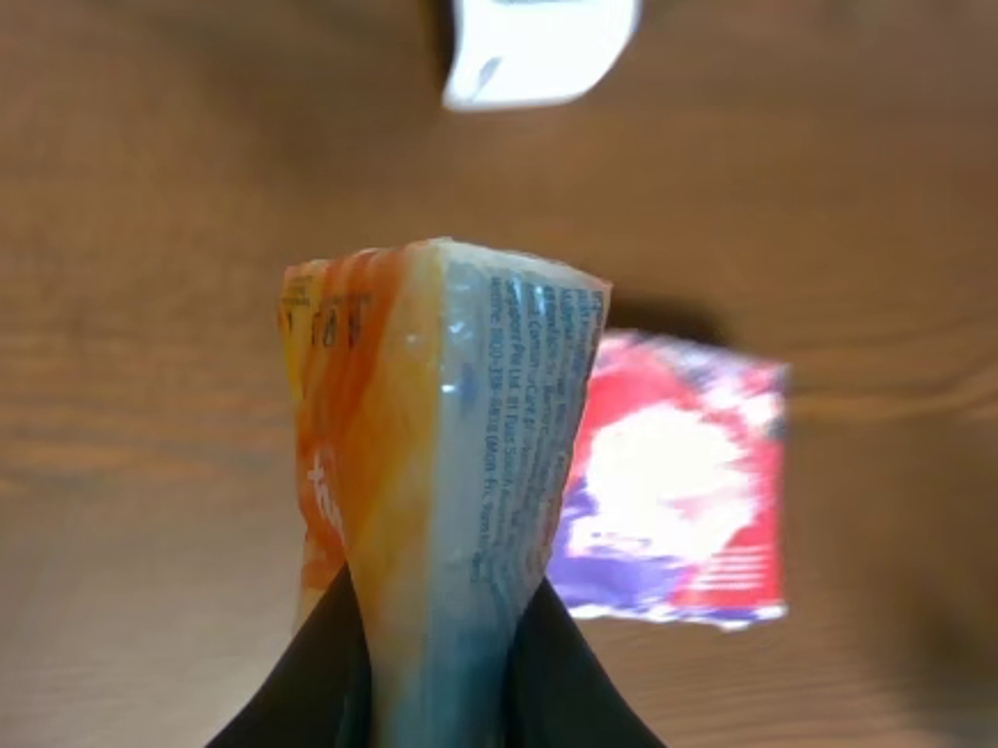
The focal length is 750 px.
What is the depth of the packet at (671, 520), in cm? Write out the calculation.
Physical span ≈ 12.6 cm
Edges: (664, 620), (685, 343)
Span in pixels = sqrt((685 - 664)^2 + (620 - 343)^2) = 278 px
Depth = focal length * physical span / span in pixels = 750 * 12.6 / 278 = 34.0 cm
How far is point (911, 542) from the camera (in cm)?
42.6
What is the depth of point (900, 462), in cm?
43.2
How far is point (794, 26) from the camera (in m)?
0.456
